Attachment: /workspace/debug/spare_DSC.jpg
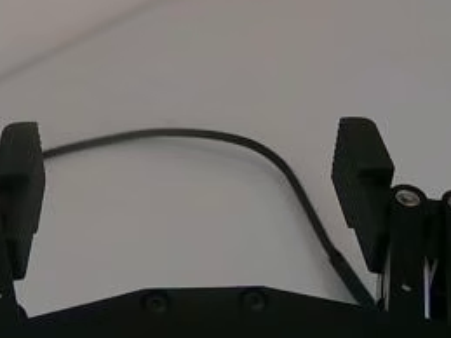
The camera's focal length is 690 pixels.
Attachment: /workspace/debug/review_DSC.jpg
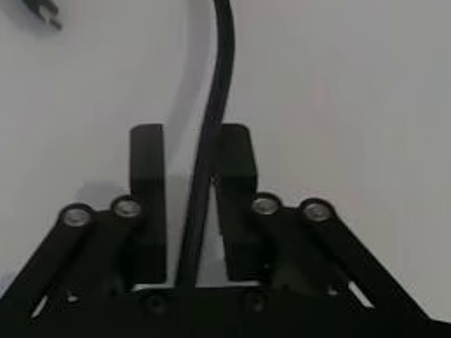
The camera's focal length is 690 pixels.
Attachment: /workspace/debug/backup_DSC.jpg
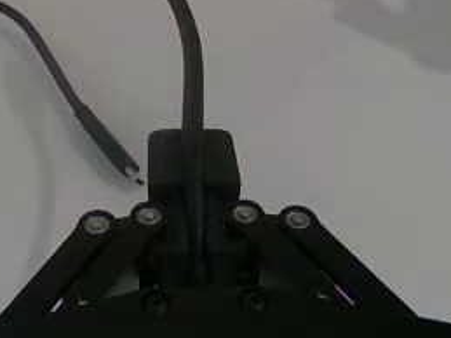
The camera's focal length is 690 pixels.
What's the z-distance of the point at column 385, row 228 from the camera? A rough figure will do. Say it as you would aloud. Ten inches
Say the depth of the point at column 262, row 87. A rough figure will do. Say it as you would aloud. Twelve inches
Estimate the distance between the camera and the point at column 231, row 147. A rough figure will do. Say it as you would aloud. Six inches
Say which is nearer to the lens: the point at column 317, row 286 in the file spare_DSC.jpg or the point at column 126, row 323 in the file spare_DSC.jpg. The point at column 126, row 323 in the file spare_DSC.jpg
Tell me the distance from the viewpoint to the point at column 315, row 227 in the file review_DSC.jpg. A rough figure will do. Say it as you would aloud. Six inches
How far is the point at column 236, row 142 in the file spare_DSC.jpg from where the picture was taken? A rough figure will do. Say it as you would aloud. Fifteen inches
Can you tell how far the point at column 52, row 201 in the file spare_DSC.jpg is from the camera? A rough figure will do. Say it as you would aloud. Fifteen inches
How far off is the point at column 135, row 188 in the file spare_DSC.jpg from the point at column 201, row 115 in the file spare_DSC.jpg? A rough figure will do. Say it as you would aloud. Three inches
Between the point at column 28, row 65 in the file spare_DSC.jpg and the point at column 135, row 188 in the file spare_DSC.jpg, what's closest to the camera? The point at column 135, row 188 in the file spare_DSC.jpg
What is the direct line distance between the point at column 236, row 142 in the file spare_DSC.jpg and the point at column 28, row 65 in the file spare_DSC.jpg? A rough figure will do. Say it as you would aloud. Eight inches
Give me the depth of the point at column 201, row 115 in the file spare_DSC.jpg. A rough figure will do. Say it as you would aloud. Sixteen inches
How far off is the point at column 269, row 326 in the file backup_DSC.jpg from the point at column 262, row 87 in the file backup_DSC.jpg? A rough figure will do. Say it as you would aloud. Eight inches
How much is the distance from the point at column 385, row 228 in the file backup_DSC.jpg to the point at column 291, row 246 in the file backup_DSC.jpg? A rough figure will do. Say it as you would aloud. Five inches
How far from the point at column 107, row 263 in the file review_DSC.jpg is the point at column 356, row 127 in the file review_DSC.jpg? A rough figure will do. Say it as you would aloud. Three inches
